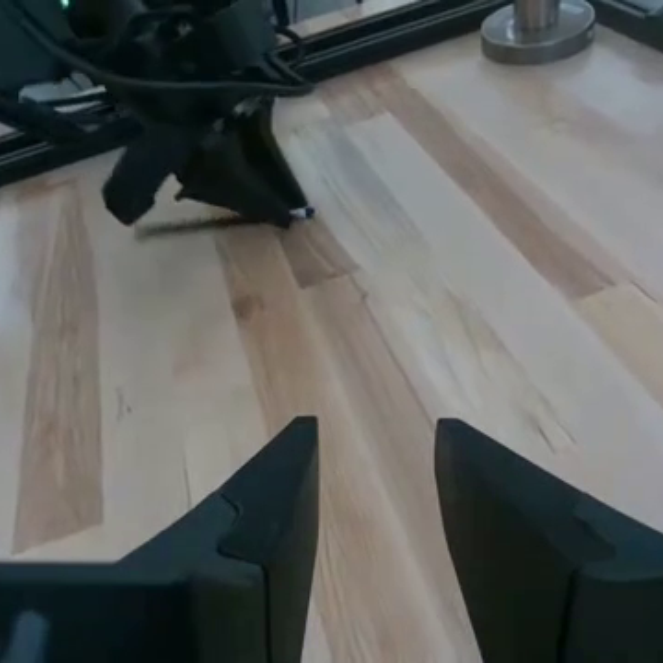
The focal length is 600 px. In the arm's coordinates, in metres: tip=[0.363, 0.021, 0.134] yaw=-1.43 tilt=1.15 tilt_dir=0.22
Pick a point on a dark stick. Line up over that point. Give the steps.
Dark stick: pixel (214, 220)
Going straight down, the gripper lands: below the picture
Offset right in the picture ≈ -0.116 m
Offset up in the picture ≈ 0.306 m
Picture right, in the arm's axes = (cos(yaw), sin(yaw)) = (cos(-1.43), sin(-1.43)) = (0.140, -0.990)
Picture up, in the arm's axes = (-sin(yaw), cos(yaw)) = (0.990, 0.140)
Move = offset right × picture right + offset up × picture up = -0.116 × (0.140, -0.990) + 0.306 × (0.990, 0.140) = (0.287, 0.158) m
New position = tip + move = (0.363, 0.021) + (0.287, 0.158) = (0.650, 0.179) m
Length of the move = √(0.287² + 0.158²) = 0.328 m
Lined up already (within 0.02 m)? 0.328 ≥ 0.02, so no
